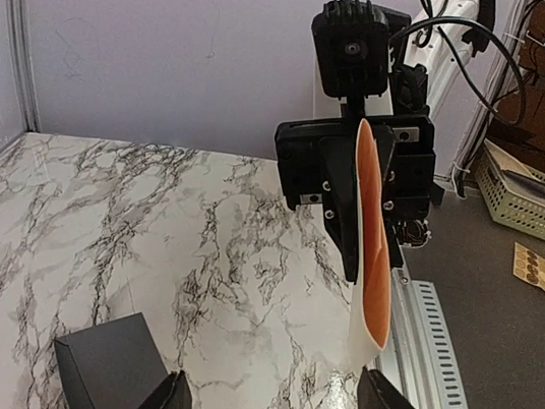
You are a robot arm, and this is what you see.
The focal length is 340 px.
**What's the 3D distance pixel x=402, y=356 to pixel x=538, y=173? Report lengths in cm. Just the number.**
67.8

**Tell me the distance between the camera and pixel x=538, y=173. Report lengths in cm. Just the number.**
69.7

**Okay, pixel x=292, y=196 versus pixel x=87, y=261: which one's closer to the camera?**
pixel x=292, y=196

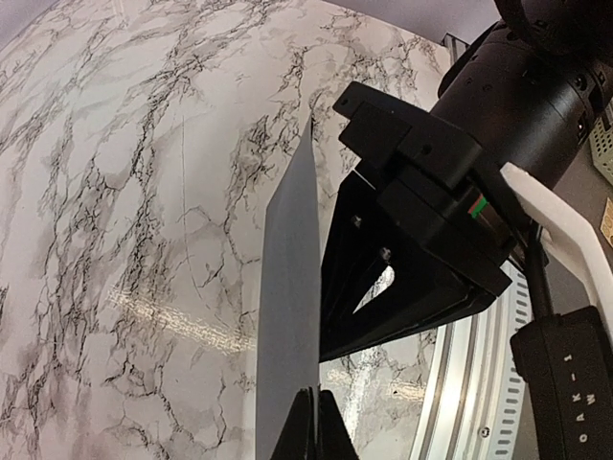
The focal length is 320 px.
**What's the 3D distance pixel x=229, y=264 to pixel x=252, y=80? Report lengths in cm. Just the number.**
21.5

**Tell me the distance between the camera and pixel x=373, y=177. Report lengths in cm. Just the number.**
12.0

**Okay, pixel x=406, y=65 versus pixel x=229, y=264: which one's closer to the camera?**
pixel x=229, y=264

